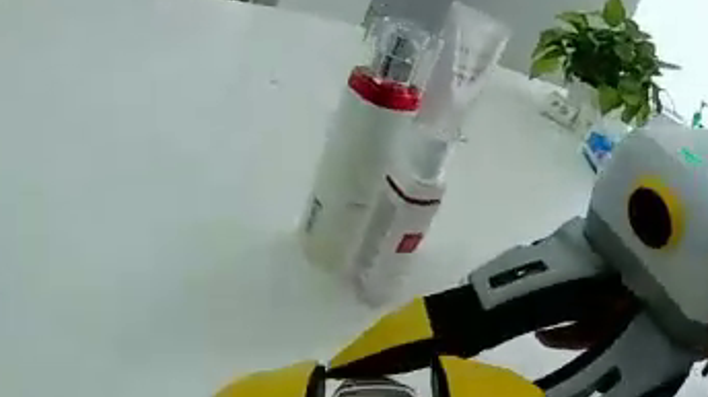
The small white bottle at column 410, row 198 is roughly 3 cm across.
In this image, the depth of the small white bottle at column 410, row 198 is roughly 24 cm.
